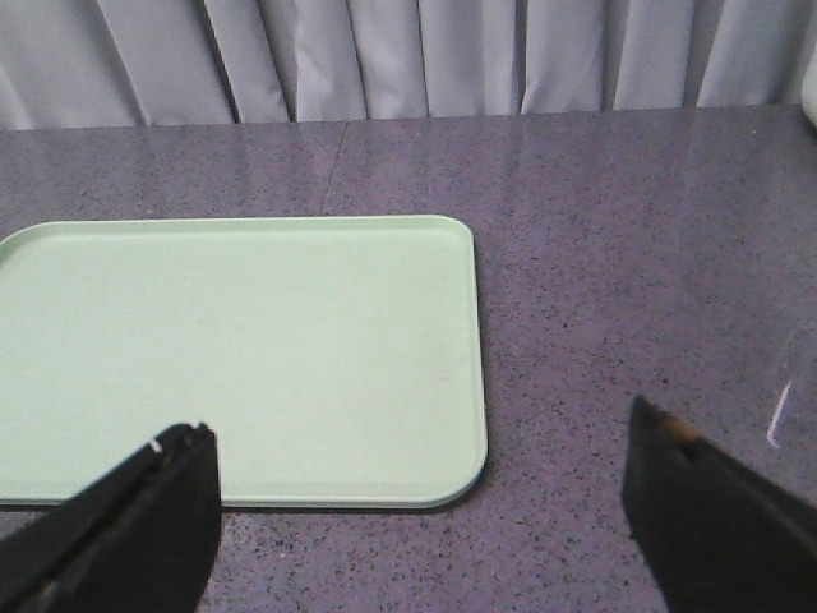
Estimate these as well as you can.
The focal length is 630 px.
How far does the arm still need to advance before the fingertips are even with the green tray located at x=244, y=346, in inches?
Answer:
10.5 in more.
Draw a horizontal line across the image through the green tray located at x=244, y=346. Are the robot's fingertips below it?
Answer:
Yes.
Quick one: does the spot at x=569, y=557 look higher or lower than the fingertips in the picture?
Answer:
The spot at x=569, y=557 is lower in the picture.
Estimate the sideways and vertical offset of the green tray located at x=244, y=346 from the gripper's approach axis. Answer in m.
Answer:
Go 0.107 m to the left and 0.103 m down.
